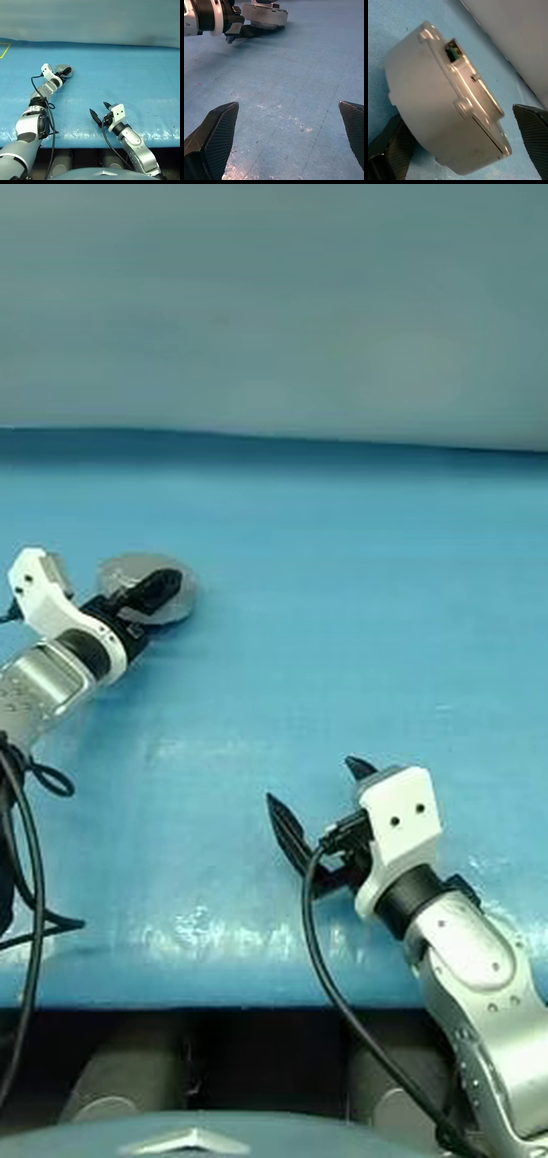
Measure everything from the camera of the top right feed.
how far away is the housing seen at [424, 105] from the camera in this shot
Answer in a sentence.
Looking through the camera, the housing seen at [424, 105] is about 6.8 centimetres away.

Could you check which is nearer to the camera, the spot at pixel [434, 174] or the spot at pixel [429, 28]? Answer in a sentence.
Between the spot at pixel [434, 174] and the spot at pixel [429, 28], the one that comes first in depth is the spot at pixel [429, 28].

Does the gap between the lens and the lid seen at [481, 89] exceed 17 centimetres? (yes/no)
no

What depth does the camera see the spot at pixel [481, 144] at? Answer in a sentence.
In this image, the depth of the spot at pixel [481, 144] is roughly 7.5 centimetres.

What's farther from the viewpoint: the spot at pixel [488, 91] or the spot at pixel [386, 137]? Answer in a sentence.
Checking the spot at pixel [488, 91] against the spot at pixel [386, 137], the farther from the camera turns out to be the spot at pixel [488, 91].

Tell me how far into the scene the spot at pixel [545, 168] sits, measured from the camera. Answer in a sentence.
The image puts the spot at pixel [545, 168] at a depth of 7.3 centimetres.

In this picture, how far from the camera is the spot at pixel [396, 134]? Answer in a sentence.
Relative to the camera, the spot at pixel [396, 134] sits at a depth of 6.5 centimetres.

